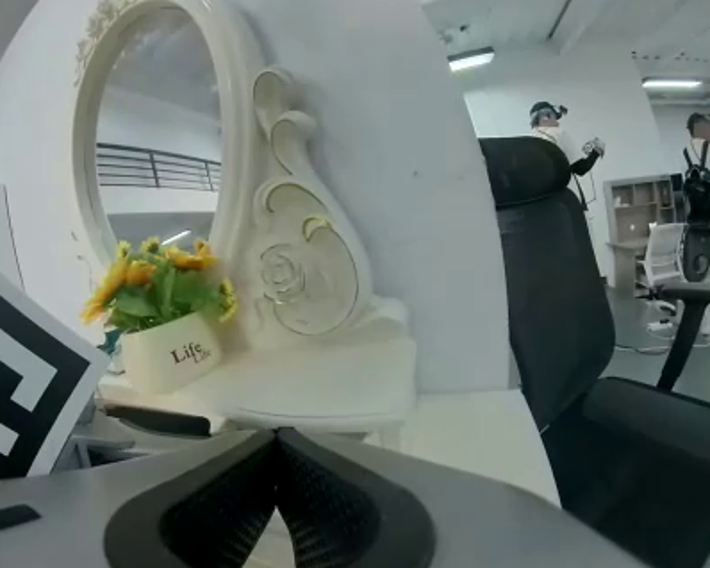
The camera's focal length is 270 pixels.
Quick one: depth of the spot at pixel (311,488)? Around 7.6 cm
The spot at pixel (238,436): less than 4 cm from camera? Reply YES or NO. NO
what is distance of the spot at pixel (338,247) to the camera Around 28.1 cm
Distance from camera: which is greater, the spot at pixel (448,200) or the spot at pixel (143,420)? The spot at pixel (448,200)
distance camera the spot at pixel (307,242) Around 29.6 cm
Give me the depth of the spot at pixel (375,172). Around 30.0 cm
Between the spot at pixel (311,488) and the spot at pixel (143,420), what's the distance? Around 15.1 cm
